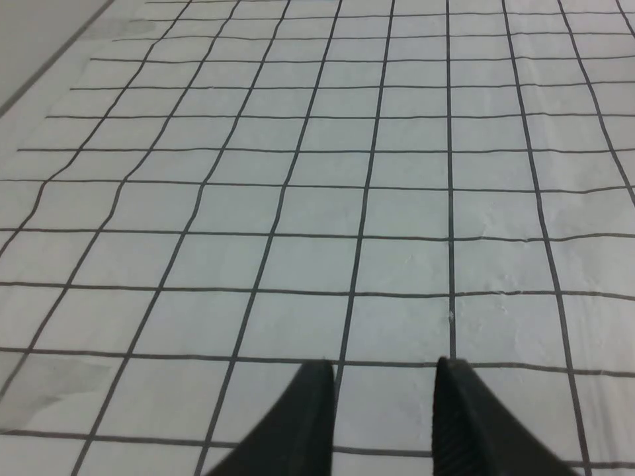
Tell me how far into the scene the surface at <333, 110> sits, measured from the camera. Reply in plain English.
Answer:
Close to 41.1 cm.
Pick the nearer of the surface at <271, 145> and the surface at <112, 394>. Reply in plain English.
Answer:
The surface at <112, 394> is closer.
What's the length of the vector from the surface at <559, 408> to the surface at <271, 145>? Reply in plain English.
Answer:
It comes to 23.7 cm.
The surface at <608, 352> is how far from the surface at <112, 394>? Reply in plain English.
Answer:
That's roughly 21.3 cm.
Determine whether the surface at <112, 78> is located at a distance greater than 92 cm from the camera. (yes/no)
Answer:
no
Tell me which of the surface at <559, 408> and the surface at <182, 123> is more distant from the lens. Reply in plain English.
Answer:
The surface at <182, 123> is the more distant one.
